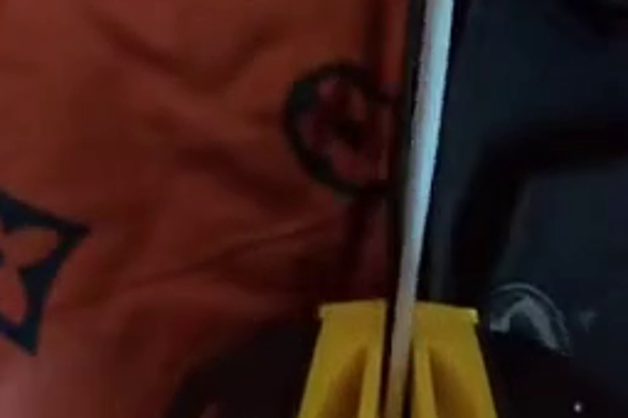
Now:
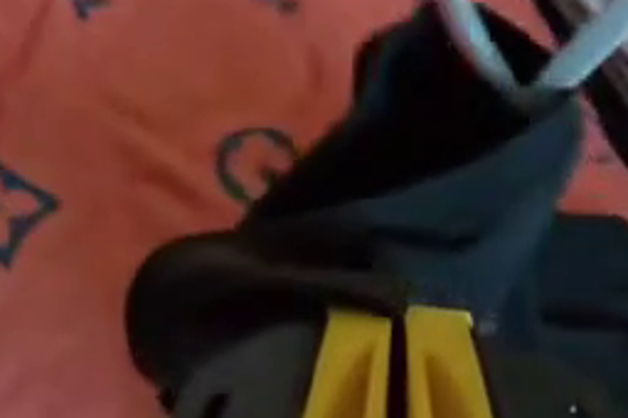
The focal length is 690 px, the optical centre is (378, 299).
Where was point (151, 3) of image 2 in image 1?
out of view
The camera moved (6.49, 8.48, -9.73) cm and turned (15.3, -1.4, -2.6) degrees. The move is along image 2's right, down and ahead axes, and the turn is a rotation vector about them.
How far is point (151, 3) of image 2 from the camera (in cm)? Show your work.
Same point in image 1: out of view, so can't triangulate
Estimated depth ≈ 44.3 cm
